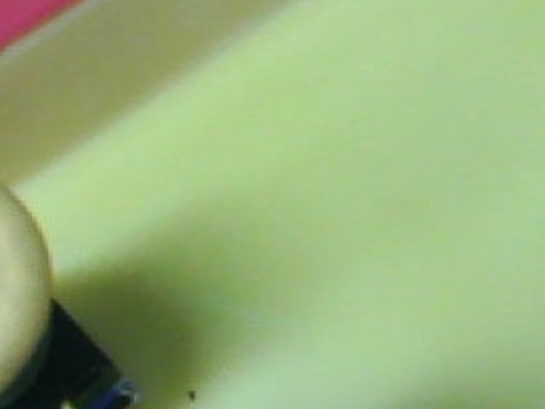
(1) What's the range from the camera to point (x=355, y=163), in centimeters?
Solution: Roughly 21.6 cm.
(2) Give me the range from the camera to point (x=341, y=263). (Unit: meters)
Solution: 0.207 m.
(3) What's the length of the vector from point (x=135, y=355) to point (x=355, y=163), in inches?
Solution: About 2.5 in, straight-line.
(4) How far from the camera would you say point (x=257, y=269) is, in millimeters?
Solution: Somewhere near 207 mm.
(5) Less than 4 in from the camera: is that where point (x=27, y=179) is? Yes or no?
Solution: no
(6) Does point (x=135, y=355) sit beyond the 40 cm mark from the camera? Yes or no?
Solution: no
